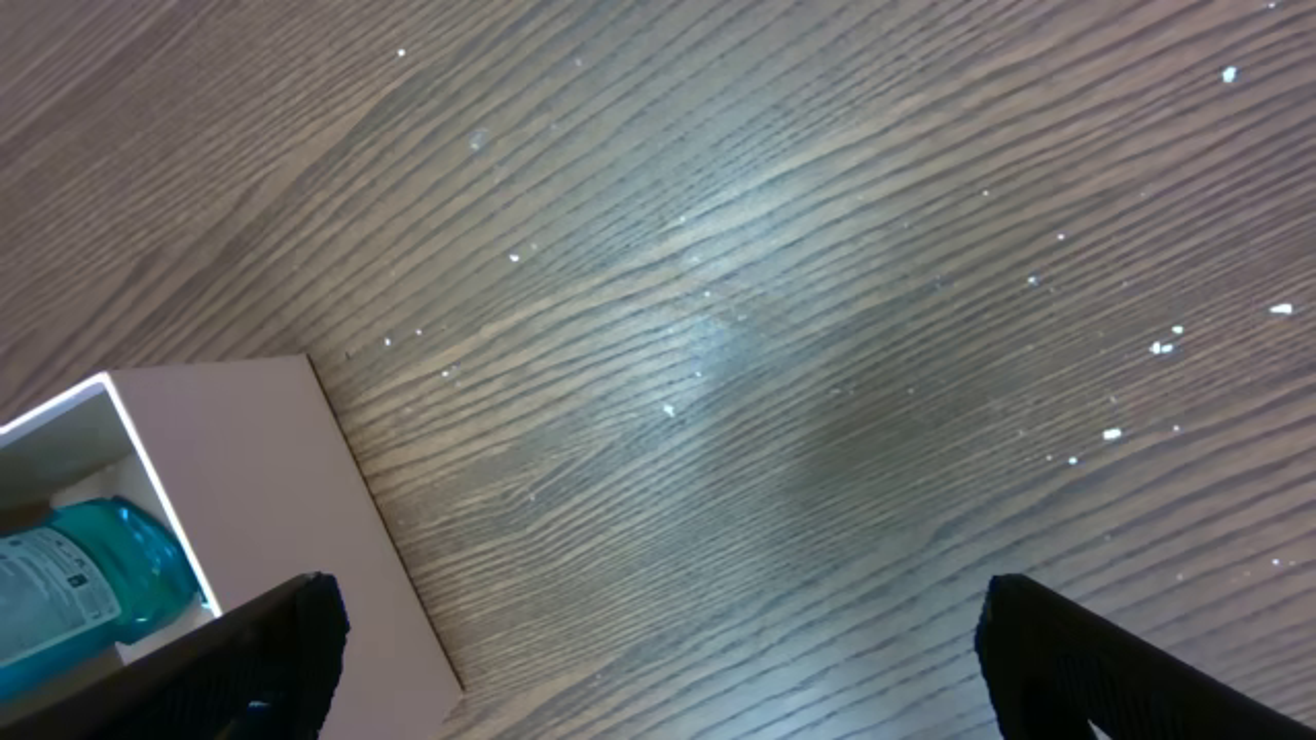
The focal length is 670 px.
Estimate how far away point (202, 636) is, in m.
0.073
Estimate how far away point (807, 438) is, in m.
0.288
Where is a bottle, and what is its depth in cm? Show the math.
Location: (97, 582)
Opposite edges: (45, 522), (102, 648)
Size in pixels = sqrt((102 - 45)^2 + (648 - 522)^2) = 138 px
True size: about 6.5 cm
Distance = focal length * true size / size in pixels = 670 * 6.5 / 138 = 31.6 cm
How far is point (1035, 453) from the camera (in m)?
0.271
